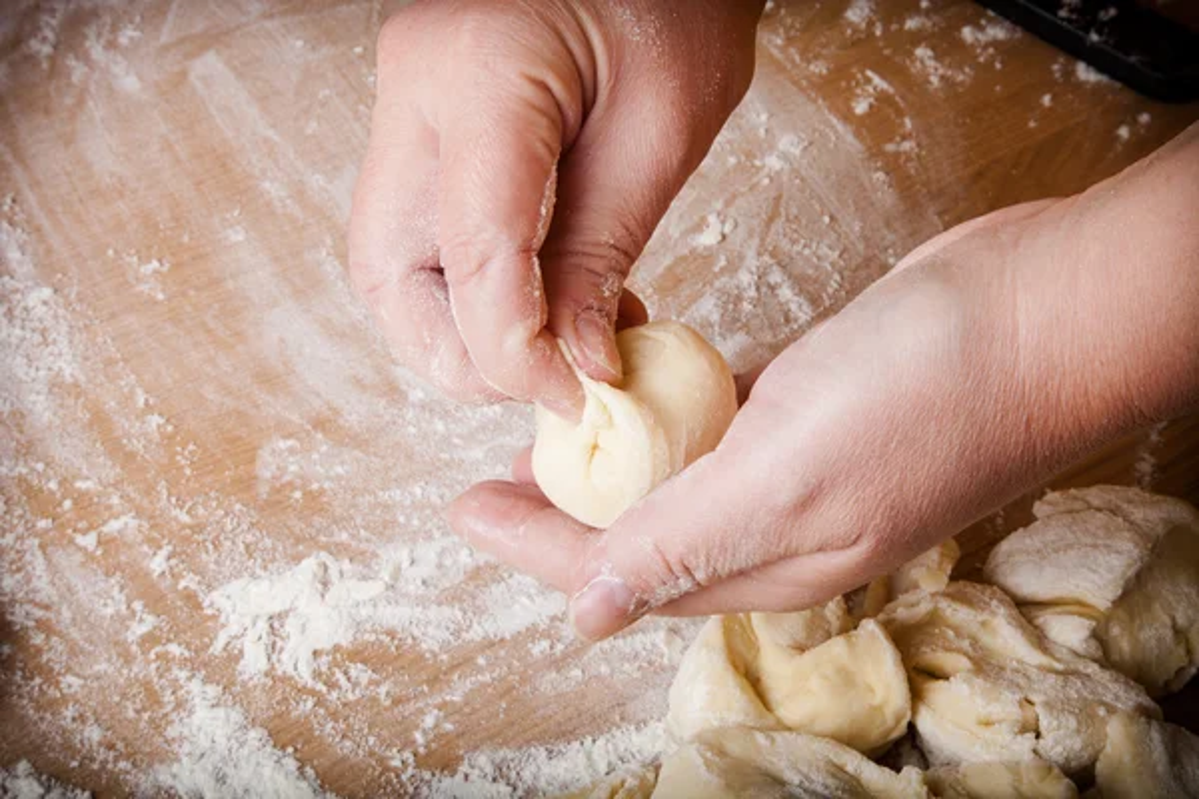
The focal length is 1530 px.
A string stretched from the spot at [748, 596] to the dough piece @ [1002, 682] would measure 7.8 cm.
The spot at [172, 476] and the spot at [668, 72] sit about 20.8 cm from each other.
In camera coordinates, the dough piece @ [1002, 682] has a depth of 42.9 cm.
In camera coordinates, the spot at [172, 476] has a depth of 50.3 cm.
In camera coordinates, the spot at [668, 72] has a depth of 45.1 cm.
